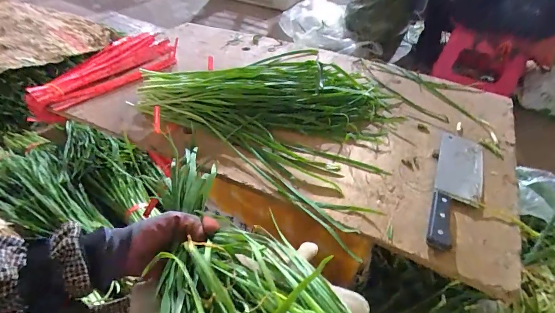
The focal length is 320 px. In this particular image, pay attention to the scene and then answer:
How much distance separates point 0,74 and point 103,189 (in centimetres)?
51.1

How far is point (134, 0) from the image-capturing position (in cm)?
174.6

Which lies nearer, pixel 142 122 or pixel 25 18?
pixel 142 122

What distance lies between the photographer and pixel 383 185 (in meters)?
0.512

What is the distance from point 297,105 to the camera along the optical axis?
626 mm

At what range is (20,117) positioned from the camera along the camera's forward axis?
1.075m

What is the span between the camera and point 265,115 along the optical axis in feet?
2.042

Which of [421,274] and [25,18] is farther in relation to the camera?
[25,18]

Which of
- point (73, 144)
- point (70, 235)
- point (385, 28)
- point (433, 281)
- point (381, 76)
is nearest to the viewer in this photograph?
point (70, 235)

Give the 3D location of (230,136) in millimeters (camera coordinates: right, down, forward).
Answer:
(-85, -36, 582)

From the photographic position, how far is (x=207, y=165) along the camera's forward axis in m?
0.539

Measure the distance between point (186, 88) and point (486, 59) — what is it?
51.77 inches

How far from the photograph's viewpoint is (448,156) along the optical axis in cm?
56.9

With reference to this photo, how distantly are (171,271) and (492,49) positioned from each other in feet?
4.889

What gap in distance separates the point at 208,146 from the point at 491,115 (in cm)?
58.2

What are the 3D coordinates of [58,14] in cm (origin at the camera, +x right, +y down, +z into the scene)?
(-87.5, -56.8, 129.6)

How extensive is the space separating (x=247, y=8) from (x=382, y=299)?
2092mm

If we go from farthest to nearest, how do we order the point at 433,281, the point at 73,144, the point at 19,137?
the point at 19,137
the point at 73,144
the point at 433,281

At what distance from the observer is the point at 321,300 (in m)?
0.311

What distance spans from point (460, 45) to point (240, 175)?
4.223 ft

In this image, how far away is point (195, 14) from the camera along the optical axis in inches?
78.54

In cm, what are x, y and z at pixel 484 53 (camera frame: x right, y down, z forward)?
(85.2, -42.0, 133.1)
